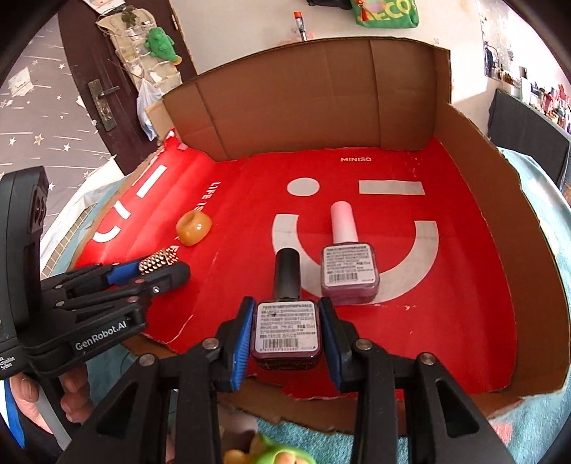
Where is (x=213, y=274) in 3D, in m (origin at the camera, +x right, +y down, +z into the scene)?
(-0.058, 0.021, 0.167)

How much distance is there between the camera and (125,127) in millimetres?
643

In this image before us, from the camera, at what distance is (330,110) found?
207 millimetres

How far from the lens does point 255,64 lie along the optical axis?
0.582 ft

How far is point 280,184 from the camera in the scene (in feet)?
0.73

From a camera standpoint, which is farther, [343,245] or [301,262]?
[301,262]

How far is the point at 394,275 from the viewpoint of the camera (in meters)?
0.13

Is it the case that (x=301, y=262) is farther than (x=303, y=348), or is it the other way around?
(x=301, y=262)

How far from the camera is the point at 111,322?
0.256ft

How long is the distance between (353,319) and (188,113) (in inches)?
12.41

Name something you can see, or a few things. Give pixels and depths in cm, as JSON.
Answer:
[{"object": "pink nail polish bottle", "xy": [349, 273], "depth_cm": 11.9}, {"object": "dark nail polish bottle", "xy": [285, 329], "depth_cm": 9.4}]

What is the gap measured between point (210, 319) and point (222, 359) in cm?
7.7

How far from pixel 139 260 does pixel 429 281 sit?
9.04 inches

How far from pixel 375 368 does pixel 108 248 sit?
0.876ft

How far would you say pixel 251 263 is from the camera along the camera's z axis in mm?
166

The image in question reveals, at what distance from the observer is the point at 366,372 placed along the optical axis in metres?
0.06

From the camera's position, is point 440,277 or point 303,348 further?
point 440,277

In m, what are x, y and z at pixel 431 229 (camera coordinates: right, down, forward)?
(0.116, -0.015, 0.147)
